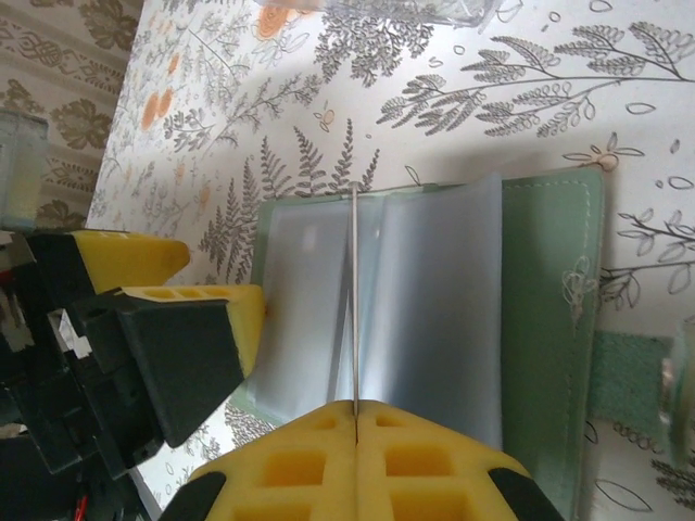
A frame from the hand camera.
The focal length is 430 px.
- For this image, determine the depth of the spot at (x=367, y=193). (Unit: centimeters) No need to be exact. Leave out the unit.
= 18
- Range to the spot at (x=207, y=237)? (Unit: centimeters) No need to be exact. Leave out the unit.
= 28
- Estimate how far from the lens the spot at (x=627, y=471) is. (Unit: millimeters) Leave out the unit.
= 99
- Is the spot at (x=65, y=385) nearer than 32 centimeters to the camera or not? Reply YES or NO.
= YES
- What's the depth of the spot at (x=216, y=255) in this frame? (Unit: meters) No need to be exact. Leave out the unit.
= 0.26
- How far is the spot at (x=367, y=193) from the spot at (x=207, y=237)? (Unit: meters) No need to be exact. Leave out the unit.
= 0.14
